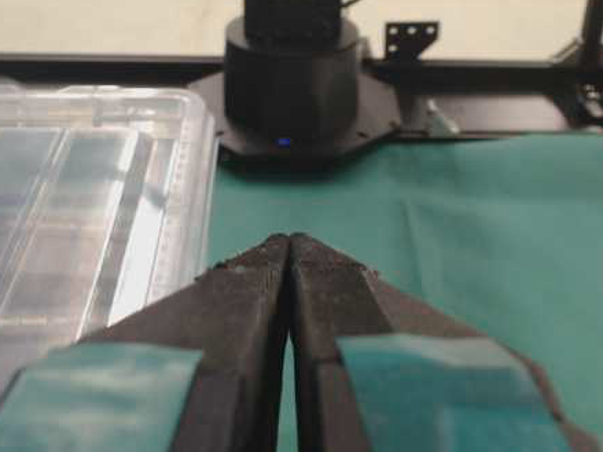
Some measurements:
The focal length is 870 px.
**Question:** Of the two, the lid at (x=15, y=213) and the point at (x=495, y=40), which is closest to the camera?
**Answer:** The lid at (x=15, y=213).

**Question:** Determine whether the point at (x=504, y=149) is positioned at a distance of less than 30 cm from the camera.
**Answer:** No.

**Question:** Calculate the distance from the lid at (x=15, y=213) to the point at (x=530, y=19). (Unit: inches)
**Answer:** Roughly 110.4 in.

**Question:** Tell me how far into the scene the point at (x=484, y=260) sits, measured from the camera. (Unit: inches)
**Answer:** Roughly 26.7 in.

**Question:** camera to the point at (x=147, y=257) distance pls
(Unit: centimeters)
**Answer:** Roughly 45.0 cm.

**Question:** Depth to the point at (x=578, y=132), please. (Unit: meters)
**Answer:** Roughly 0.832 m.

